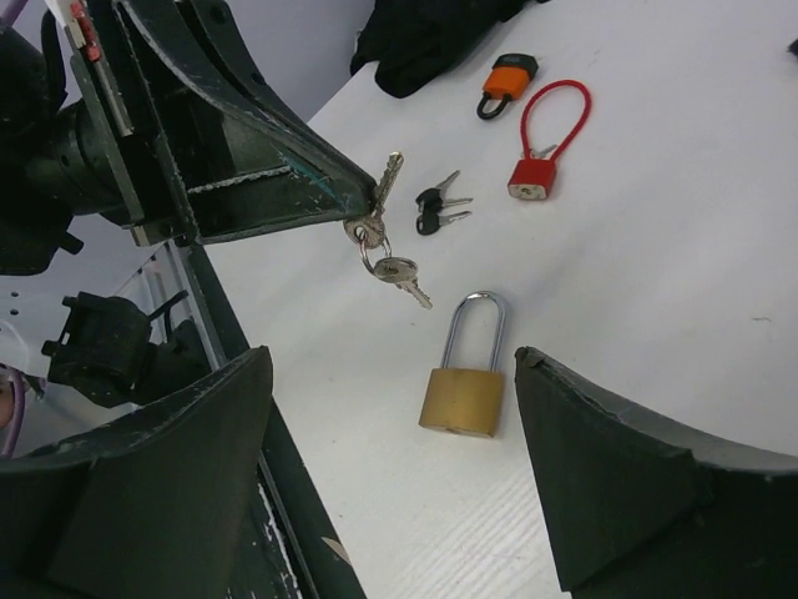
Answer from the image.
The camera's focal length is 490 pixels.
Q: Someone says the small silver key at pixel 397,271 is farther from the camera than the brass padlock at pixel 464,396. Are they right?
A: no
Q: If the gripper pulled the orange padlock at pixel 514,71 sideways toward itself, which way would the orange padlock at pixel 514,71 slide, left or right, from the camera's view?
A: left
